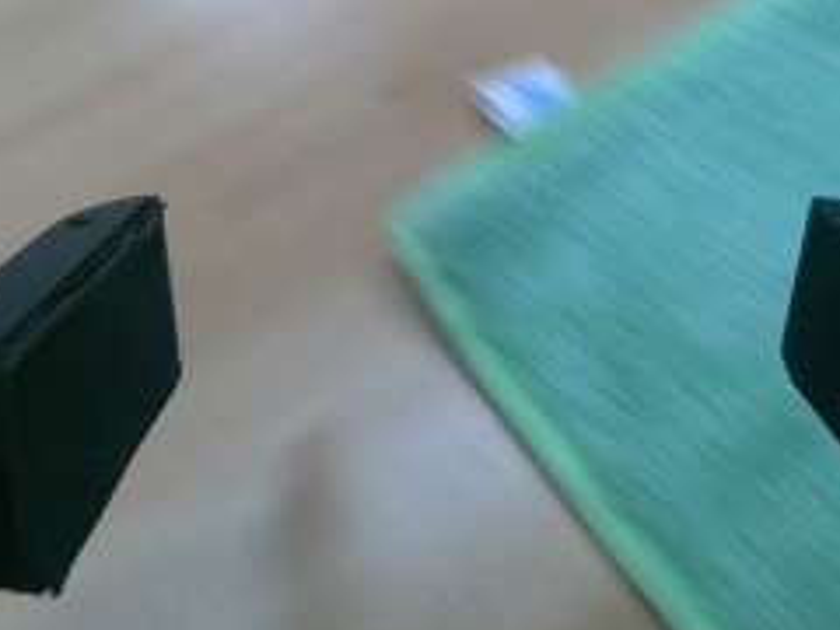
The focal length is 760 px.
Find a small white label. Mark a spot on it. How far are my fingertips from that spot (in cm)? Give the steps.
Where the fingertips would meet: pixel (502, 262), depth ≈ 11.2 cm
Small white label: pixel (523, 96), depth ≈ 17.6 cm
Ahead = object depth − fingertip depth = 17.6 − 11.2 = 6.4 cm
Right of the fingertips ≈ 1.1 cm
Down from the fingertips ≈ -3.7 cm
Straight-line distance = √(ahead² + right² + down²) = √(6.4² + 1.1² + (-3.7)²) = 7.5 cm
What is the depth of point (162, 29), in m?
0.193
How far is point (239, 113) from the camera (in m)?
0.178
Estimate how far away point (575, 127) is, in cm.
17.0
